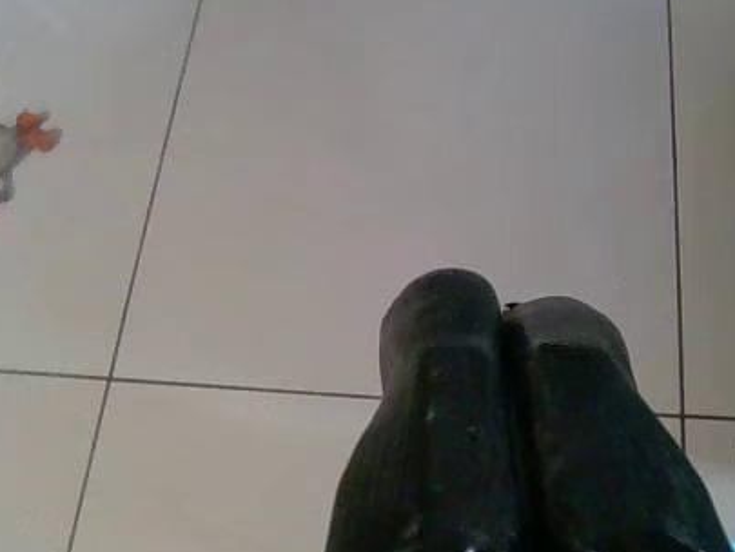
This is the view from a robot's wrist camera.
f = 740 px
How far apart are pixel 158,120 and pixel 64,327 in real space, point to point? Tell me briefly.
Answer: The distance is about 26.2 centimetres.
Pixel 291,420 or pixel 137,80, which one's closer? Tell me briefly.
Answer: Going with pixel 291,420.
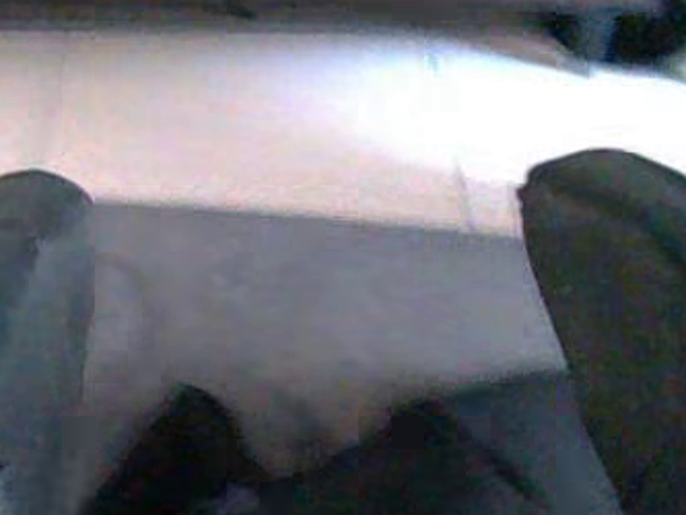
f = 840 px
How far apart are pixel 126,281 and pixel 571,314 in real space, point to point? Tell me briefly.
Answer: The distance is about 42.9 centimetres.
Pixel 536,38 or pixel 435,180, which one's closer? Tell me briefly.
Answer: Going with pixel 435,180.
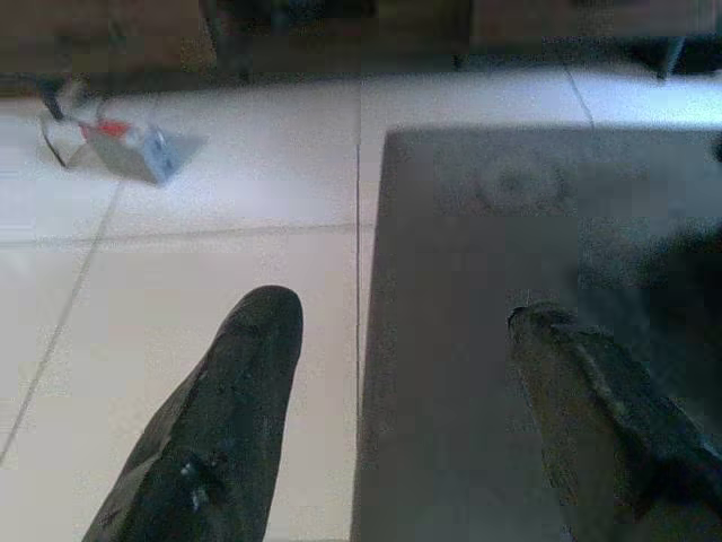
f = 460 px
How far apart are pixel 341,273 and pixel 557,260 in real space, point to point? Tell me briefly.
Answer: The distance is about 52.4 centimetres.
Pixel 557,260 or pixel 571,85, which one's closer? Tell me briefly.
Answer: Going with pixel 557,260.
